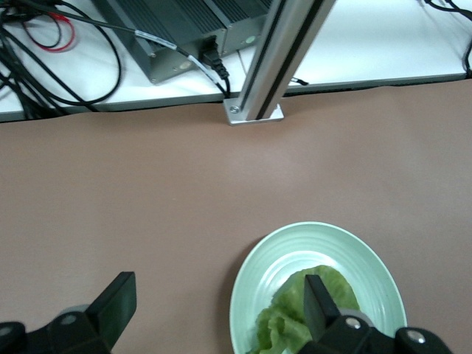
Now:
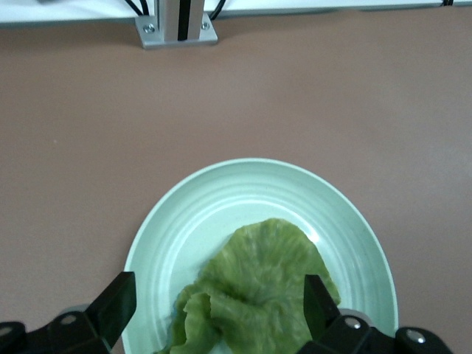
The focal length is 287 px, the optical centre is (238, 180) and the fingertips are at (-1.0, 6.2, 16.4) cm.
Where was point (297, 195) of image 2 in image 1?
[339, 248]
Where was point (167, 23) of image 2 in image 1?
[252, 108]
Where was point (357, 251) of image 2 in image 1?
[380, 292]
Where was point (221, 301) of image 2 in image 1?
[291, 322]
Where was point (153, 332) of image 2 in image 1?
[244, 338]
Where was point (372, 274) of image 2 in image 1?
[391, 311]
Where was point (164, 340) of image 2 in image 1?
[251, 344]
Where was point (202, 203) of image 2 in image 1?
[275, 251]
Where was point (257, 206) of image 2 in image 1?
[312, 256]
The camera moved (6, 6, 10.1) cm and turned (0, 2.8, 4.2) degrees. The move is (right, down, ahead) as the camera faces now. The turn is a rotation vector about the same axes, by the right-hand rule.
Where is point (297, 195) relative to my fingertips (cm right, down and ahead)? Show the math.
Match in image 1: (339, 248)
Lens distortion: small
Without the rotation = (339, 248) rotated by (0, -2.8, -4.2) degrees = (328, 240)
Disparity in y = 240 − 195 = 45 px
Pixels from centre = 240 − 180 = 60 px
Depth = (focal length × move down − pixels from centre × move ahead) ÷ disparity = (287 × 6 − 60 × 10.1) ÷ 45 = (1722 − 606) ÷ 45 = 1116 ÷ 45 = 24.8 cm
Right of the camera = (x − centre x) × depth ÷ focal length = (297 − 238) × 24.8 ÷ 287 = 5.1 cm
Down from the camera = (y − centre y) × depth ÷ focal length = (195 − 180) × 24.8 ÷ 287 = 1.3 cm
From the fingertips = (right, down, depth) − fingertips = (5.1, 1.3, 24.8) − (-1.0, 6.2, 16.4) = (6.1, -4.9, 8.4) cm
Would the fingertips close on that exact spot? no
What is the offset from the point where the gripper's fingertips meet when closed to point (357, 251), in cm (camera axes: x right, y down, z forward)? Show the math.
Match in image 1: (380, 292)
Lens distortion: small, but the shift is too small to rely on once the turn is undone
Depth ≈ 23.7 cm
Right of the camera = (x − centre x) × depth ÷ focal length = (357 − 238) × 23.7 ÷ 287 = 9.8 cm
Down from the camera = (y − centre y) × depth ÷ focal length = (251 − 180) × 23.7 ÷ 287 = 5.9 cm
From the fingertips = (right, down, depth) − fingertips = (9.8, 5.9, 23.7) − (-1.0, 6.2, 16.4) = (10.8, -0.3, 7.3) cm
Would the fingertips close on that exact spot? no
